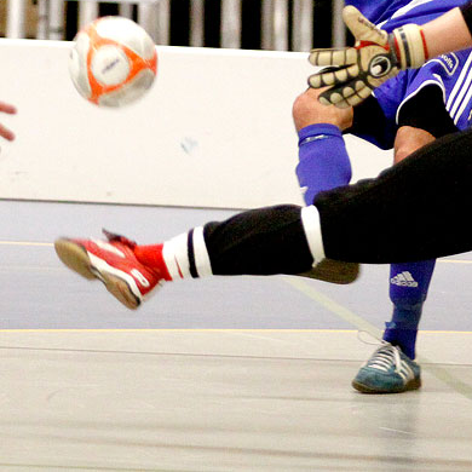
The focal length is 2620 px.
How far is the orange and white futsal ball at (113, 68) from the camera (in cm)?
764.5
